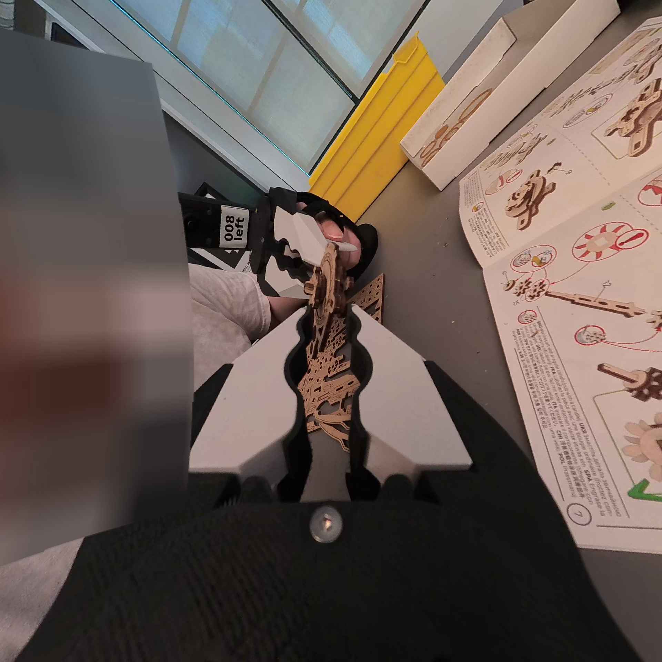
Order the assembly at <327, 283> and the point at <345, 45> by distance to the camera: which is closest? It looks like the assembly at <327, 283> is nearer.
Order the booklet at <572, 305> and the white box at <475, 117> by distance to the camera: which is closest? It looks like the booklet is nearer.
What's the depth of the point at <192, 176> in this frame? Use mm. The point at <192, 176> sits about 1363 millimeters away.
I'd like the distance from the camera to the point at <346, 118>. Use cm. About 240.6 centimeters.
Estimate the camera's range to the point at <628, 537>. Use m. 0.085 meters from the camera.
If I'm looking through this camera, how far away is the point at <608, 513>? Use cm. It's roughly 9.0 centimeters from the lens.
